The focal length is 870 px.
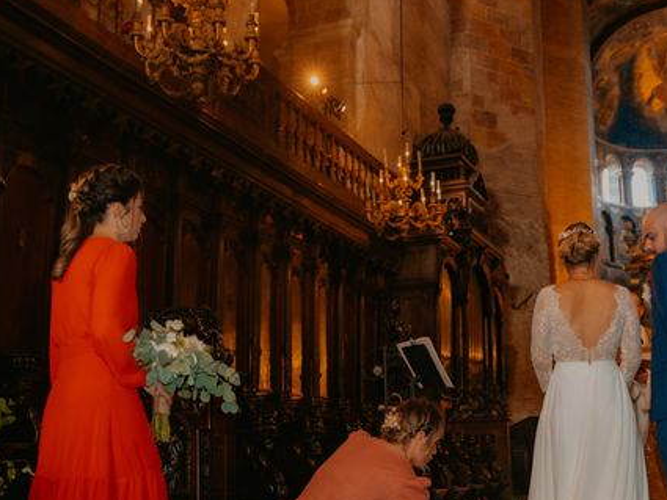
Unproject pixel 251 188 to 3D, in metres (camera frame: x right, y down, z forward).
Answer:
(-0.78, -0.59, 8.48)

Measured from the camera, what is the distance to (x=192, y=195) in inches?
308

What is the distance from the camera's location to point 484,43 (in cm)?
1790

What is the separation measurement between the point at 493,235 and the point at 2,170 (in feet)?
40.3

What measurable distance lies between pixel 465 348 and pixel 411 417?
30.8ft

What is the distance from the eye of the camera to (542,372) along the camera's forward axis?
151 inches

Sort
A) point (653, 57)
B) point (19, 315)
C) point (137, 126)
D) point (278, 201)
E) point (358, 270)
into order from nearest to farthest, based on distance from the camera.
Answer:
point (19, 315), point (137, 126), point (278, 201), point (358, 270), point (653, 57)

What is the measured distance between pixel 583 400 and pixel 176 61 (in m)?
4.06

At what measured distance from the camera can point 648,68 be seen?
34.5 m

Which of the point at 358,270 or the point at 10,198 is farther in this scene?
the point at 358,270

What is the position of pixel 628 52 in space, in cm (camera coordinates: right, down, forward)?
(1158, -776, 3394)

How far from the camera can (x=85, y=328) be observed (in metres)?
2.52

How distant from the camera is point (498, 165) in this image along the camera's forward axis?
17380 mm

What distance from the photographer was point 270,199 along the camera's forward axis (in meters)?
8.84

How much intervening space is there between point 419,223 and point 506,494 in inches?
151

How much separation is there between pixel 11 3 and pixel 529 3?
14987mm

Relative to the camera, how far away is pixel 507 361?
16.0 m

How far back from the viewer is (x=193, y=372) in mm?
2572

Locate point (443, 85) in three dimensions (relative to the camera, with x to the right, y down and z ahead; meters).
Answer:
(2.15, -3.21, 17.09)

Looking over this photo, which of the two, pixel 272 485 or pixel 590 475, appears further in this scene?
pixel 272 485

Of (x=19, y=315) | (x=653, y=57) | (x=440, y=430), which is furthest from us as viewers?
(x=653, y=57)

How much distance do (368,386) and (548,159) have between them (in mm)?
12834

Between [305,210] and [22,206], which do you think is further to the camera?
[305,210]
